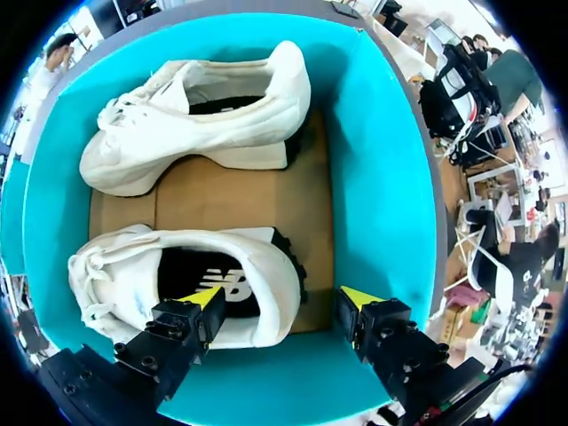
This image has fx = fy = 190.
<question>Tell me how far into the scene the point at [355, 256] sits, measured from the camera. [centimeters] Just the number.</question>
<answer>15.8</answer>
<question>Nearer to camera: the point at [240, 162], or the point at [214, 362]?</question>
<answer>point at [214, 362]</answer>
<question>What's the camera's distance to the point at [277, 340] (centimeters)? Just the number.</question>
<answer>7.7</answer>
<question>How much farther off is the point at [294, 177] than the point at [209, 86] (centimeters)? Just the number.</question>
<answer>6.6</answer>
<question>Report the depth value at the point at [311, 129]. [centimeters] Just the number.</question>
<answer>22.0</answer>
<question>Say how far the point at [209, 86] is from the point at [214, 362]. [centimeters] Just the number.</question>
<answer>26.2</answer>
